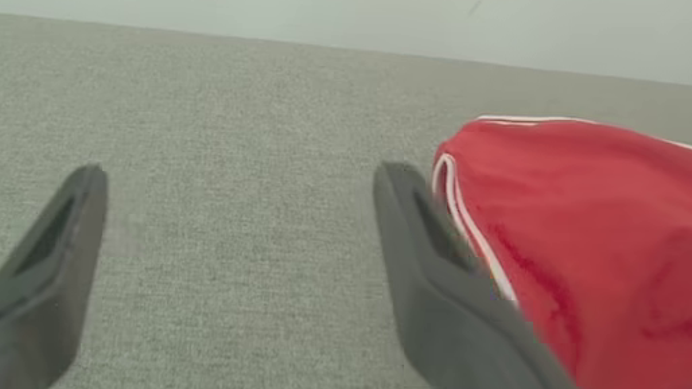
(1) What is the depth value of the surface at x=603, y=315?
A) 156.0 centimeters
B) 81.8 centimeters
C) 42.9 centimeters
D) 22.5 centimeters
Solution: D)
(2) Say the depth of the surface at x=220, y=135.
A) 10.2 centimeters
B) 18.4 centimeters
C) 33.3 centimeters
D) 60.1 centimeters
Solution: C)
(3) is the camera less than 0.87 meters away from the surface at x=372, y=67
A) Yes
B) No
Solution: A)
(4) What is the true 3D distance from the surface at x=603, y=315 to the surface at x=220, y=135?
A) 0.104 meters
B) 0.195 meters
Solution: B)
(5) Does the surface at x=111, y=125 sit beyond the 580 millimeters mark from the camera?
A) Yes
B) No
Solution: B)
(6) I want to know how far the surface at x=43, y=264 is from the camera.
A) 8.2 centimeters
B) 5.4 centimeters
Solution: A)
